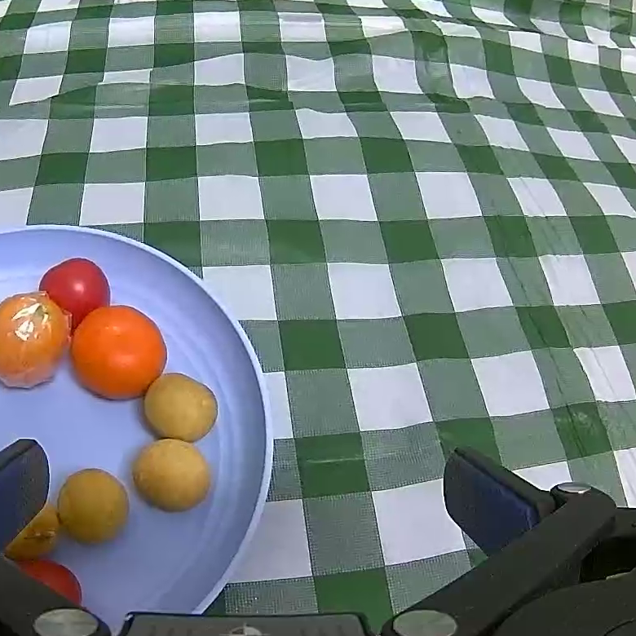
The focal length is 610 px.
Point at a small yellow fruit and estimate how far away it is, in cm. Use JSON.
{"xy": [172, 474], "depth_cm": 20.9}
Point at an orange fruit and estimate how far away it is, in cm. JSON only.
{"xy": [118, 349], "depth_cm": 23.1}
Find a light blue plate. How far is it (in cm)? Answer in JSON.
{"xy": [168, 563], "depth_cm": 20.6}
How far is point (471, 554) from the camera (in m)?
0.212
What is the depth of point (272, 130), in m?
0.345
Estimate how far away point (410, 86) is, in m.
0.388
